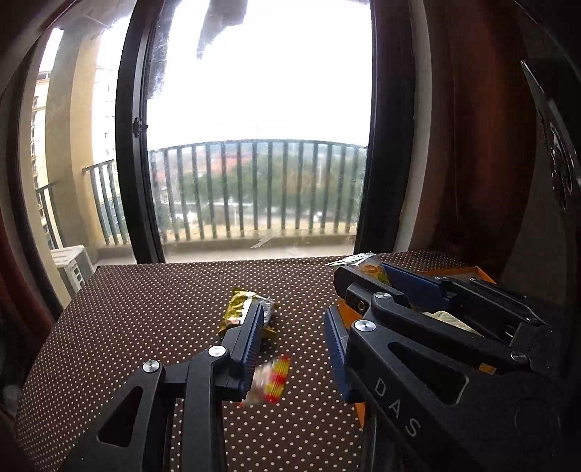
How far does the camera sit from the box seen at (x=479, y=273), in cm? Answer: The z-distance from the camera to the box seen at (x=479, y=273) is 31.2 centimeters.
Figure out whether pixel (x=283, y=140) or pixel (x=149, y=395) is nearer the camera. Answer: Between pixel (x=149, y=395) and pixel (x=283, y=140), the one closer to the camera is pixel (x=149, y=395).
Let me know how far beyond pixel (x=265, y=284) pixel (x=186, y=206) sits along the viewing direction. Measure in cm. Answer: Behind pixel (x=265, y=284), at a greater camera distance, sits pixel (x=186, y=206), by 18.6 centimeters.
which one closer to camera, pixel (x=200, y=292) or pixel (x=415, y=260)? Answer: Comparing pixel (x=200, y=292) and pixel (x=415, y=260), the smaller distance from the camera belongs to pixel (x=200, y=292).
